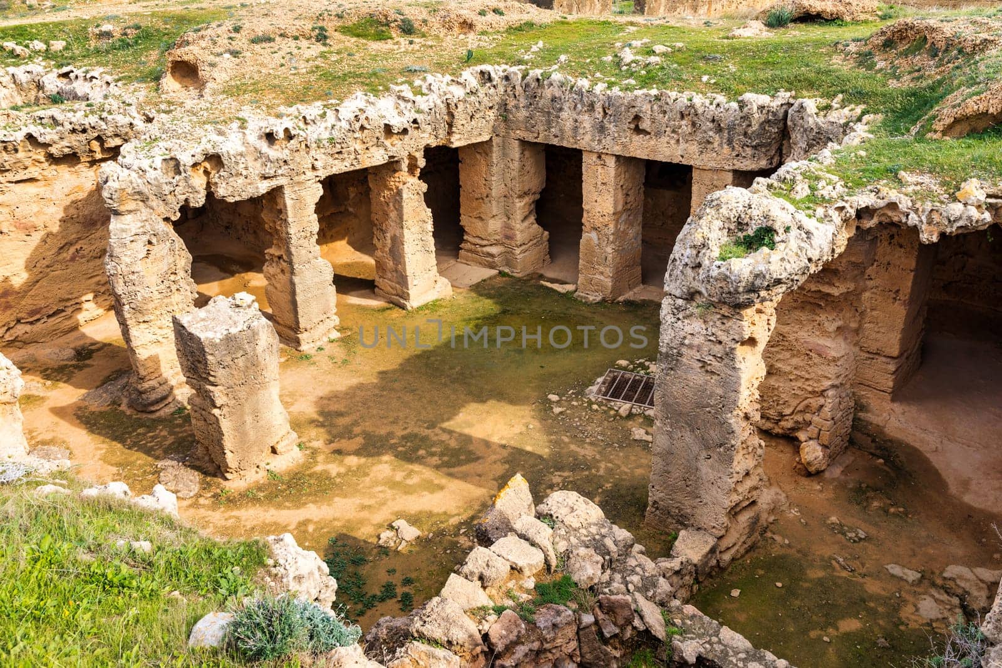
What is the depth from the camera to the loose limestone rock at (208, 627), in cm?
509.8
